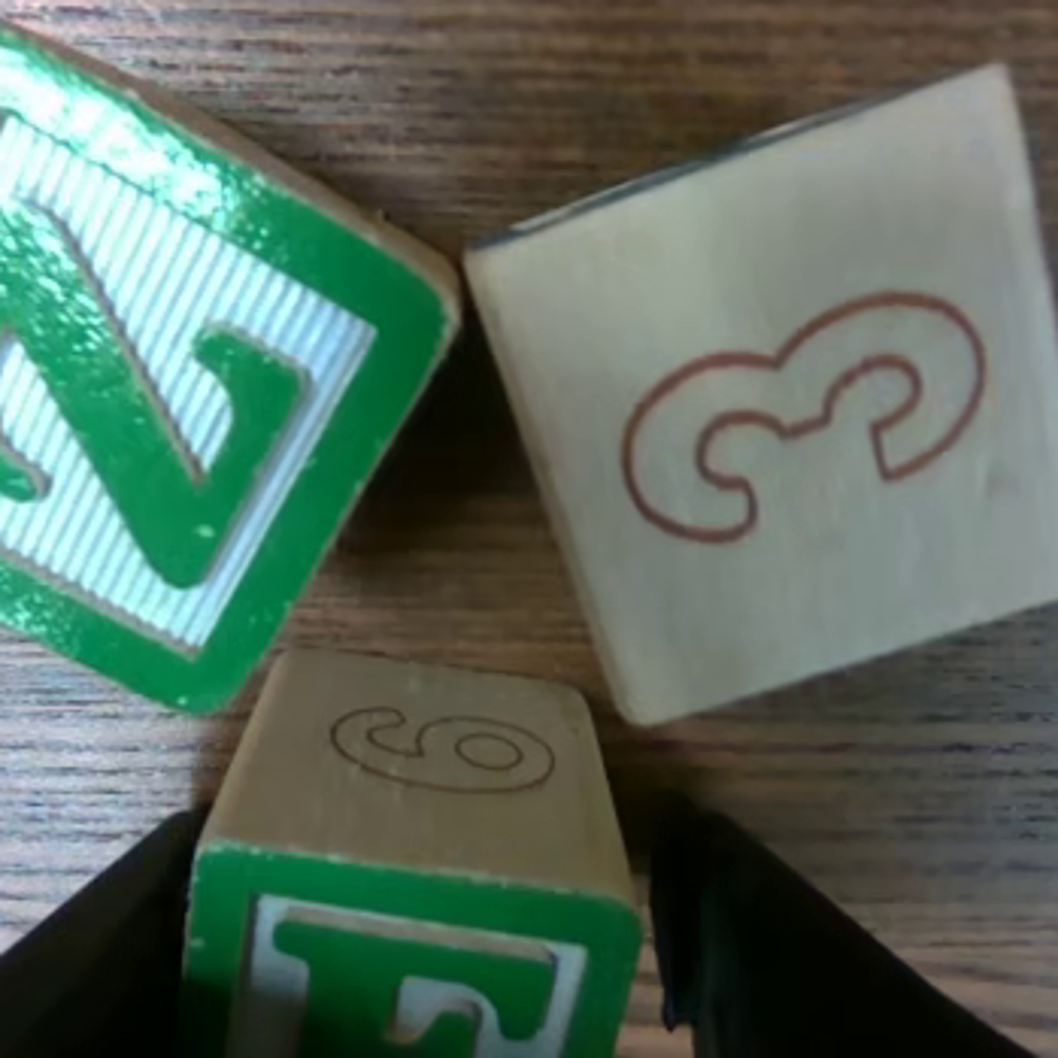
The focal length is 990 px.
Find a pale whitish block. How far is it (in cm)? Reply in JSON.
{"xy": [771, 319], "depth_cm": 5.2}
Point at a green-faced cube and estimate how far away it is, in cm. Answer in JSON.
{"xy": [131, 347], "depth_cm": 5.3}
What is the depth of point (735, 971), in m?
0.078
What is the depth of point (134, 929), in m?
0.070
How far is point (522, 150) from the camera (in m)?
0.078
